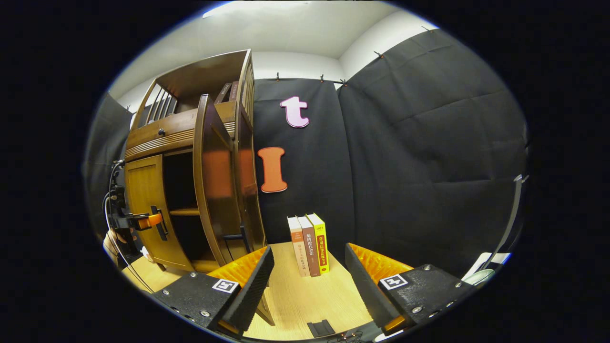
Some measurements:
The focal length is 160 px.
[request] Which of these two is further from the camera: point (385,160), point (320,211)?
[reply] Point (320,211)
[request] distance camera point (276,136)
[reply] About 40.7 in
[request] What is the Euclidean distance between point (344,220) and point (195,232)?
[reply] About 41.7 in
[request] Compute the depth of point (344,220) in camera coordinates.
[reply] About 42.7 in
[request] Which has the larger distance to the camera, point (264,225) or point (419,169)?
[reply] Point (264,225)
